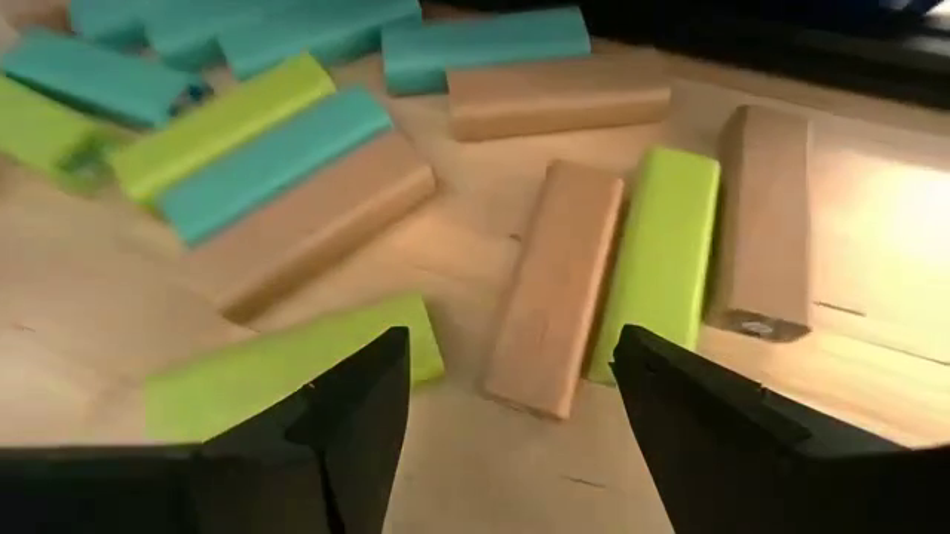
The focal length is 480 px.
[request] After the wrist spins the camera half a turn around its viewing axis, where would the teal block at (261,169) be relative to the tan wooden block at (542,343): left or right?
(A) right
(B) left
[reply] (A)
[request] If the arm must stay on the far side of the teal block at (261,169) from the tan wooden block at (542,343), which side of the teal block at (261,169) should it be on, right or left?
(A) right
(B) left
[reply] (B)
